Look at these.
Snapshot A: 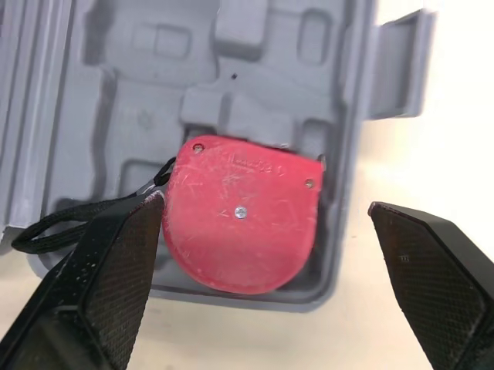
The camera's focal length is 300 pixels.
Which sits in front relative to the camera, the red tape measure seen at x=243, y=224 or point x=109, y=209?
Point x=109, y=209.
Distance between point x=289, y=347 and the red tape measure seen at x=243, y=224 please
72mm.
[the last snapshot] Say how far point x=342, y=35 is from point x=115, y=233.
123mm.
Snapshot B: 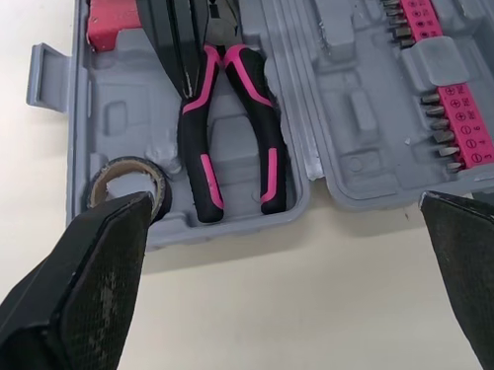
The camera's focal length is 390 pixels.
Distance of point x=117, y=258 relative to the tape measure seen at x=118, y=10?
209mm.
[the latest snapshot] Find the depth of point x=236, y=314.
189mm.
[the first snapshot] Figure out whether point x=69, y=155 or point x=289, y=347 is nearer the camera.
Point x=69, y=155.
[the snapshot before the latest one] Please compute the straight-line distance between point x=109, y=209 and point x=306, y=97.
93mm.
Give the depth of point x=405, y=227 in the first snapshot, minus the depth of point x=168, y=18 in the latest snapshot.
-100mm.
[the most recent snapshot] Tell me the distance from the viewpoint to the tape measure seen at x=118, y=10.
236mm.
